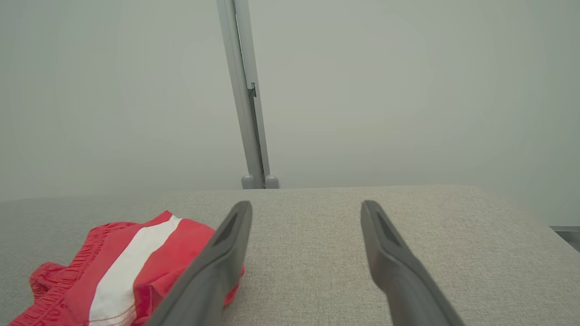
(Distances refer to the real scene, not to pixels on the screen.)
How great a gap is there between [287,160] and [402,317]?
2.373 feet

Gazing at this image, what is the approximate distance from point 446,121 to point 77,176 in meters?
1.108

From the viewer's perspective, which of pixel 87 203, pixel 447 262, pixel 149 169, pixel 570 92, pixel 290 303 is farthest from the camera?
pixel 149 169

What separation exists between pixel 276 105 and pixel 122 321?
59.6 cm

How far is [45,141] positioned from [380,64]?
0.986 meters

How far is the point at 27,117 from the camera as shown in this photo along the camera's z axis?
0.801m

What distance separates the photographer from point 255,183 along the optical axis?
33.04 inches

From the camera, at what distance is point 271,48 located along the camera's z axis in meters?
0.662

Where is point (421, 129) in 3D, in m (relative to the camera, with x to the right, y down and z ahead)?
(0.340, -0.088, 0.693)

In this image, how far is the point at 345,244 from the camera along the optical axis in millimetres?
320

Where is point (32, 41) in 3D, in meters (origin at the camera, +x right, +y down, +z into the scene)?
(-0.661, -0.312, 0.711)

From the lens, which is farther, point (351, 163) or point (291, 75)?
point (351, 163)

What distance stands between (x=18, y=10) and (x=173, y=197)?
26.31 inches

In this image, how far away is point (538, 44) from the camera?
57.3 centimetres

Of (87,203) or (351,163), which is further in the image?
(351,163)

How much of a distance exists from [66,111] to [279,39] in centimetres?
63.7

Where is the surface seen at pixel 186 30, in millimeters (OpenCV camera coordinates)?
(-247, -314, 673)

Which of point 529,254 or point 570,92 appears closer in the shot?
point 529,254

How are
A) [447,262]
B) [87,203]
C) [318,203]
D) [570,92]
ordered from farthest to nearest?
[570,92], [87,203], [318,203], [447,262]

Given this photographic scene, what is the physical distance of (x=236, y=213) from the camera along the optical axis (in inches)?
3.77

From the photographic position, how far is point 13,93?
0.772 meters

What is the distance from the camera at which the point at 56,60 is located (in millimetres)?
726

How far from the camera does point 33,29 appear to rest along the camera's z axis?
69.8 cm
